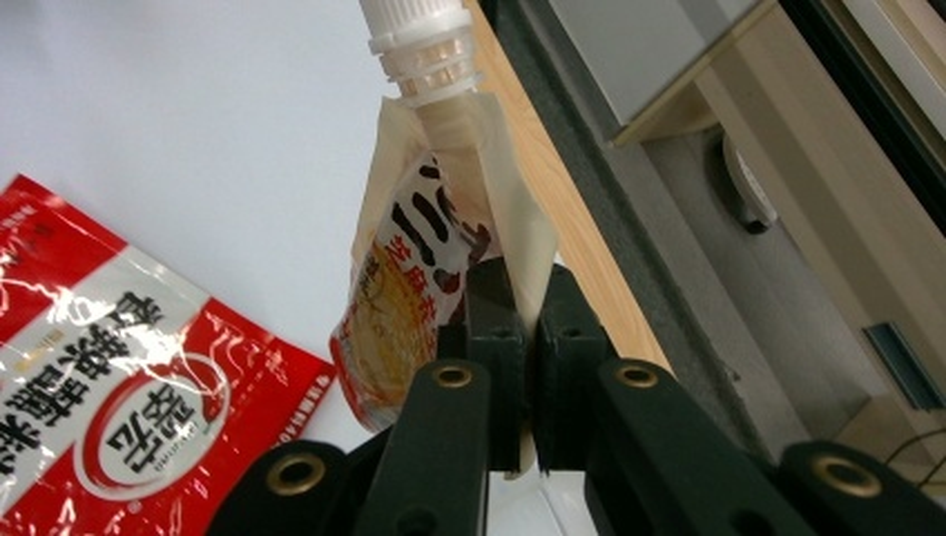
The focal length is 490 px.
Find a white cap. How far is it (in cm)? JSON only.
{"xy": [396, 23], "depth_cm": 8.7}
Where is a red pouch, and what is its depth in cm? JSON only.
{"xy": [155, 389], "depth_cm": 28.2}
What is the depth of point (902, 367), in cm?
113.6
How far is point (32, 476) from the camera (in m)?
0.25
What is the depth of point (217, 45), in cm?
40.0
